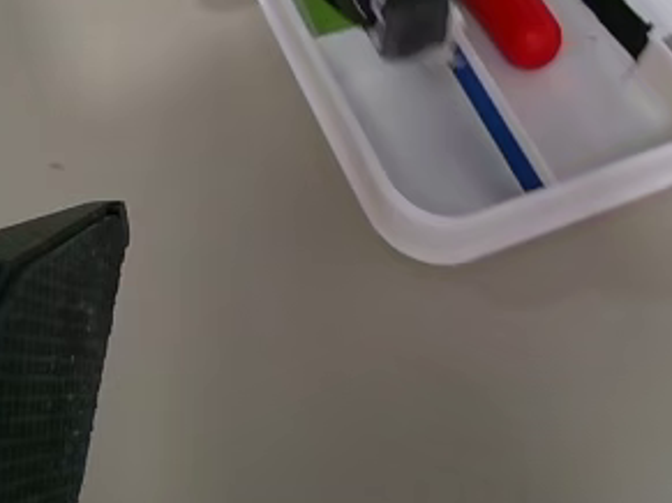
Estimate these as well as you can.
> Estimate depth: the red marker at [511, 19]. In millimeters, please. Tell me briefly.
Roughly 238 mm from the viewpoint.
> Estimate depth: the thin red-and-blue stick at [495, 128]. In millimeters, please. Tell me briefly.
Roughly 226 mm from the viewpoint.
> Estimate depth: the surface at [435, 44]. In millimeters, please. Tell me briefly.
Roughly 194 mm from the viewpoint.
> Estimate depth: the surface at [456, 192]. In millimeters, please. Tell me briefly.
Roughly 219 mm from the viewpoint.
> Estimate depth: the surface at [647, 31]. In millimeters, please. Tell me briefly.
Roughly 238 mm from the viewpoint.
